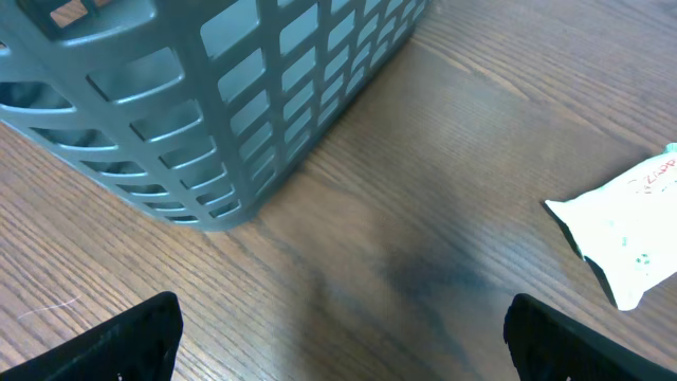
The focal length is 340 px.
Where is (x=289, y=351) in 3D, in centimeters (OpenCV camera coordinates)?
(-3.2, 10.0, 21.2)

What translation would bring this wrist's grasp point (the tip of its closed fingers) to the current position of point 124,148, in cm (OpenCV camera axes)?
(-7.7, -4.9, 2.7)

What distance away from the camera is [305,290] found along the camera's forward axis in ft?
0.76

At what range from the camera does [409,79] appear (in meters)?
0.33

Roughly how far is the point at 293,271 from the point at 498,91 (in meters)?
0.25

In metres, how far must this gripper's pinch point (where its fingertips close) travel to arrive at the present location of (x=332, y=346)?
0.14

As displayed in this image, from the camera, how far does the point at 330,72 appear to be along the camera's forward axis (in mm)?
214

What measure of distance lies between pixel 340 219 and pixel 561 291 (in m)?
0.16

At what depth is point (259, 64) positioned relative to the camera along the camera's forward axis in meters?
0.14

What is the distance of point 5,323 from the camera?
0.701 feet

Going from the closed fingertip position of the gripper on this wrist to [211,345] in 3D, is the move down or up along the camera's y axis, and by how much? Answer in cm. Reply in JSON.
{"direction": "down", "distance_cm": 6.2}

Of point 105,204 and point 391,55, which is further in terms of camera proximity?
point 391,55

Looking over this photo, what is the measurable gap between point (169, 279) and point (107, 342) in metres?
0.17

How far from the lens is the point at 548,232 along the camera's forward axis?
0.847 feet

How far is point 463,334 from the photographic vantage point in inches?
8.72

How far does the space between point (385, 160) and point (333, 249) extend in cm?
8.7

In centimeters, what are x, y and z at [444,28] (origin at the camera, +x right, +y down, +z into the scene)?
(11.0, -17.4, 36.4)

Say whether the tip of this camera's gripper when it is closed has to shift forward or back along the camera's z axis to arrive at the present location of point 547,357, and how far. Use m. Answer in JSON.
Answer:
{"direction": "back", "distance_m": 0.017}

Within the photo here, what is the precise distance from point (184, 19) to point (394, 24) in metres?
0.20

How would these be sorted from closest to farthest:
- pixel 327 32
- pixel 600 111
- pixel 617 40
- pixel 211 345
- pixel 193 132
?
pixel 193 132
pixel 327 32
pixel 211 345
pixel 600 111
pixel 617 40

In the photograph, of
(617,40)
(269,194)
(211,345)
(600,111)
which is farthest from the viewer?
(617,40)

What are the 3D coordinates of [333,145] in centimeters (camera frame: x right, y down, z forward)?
(-0.6, -3.8, 28.6)

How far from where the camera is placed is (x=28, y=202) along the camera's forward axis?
0.25m

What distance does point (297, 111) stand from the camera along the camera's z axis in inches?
7.58

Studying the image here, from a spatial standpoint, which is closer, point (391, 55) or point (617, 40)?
point (391, 55)

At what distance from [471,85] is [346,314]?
0.790 feet

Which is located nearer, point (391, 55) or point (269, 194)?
point (269, 194)
